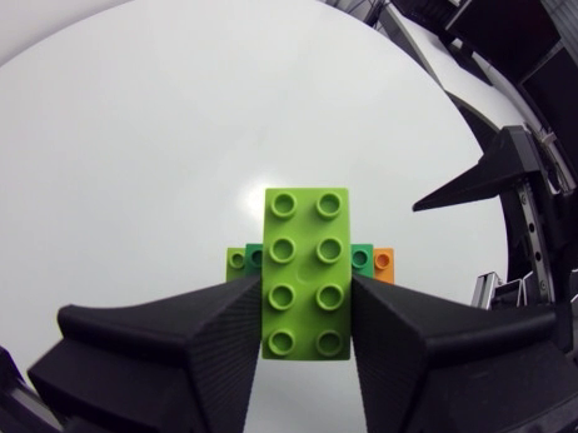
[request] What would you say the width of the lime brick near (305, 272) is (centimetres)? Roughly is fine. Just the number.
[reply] 3
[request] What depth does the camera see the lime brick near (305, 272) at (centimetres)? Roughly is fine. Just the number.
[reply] 9
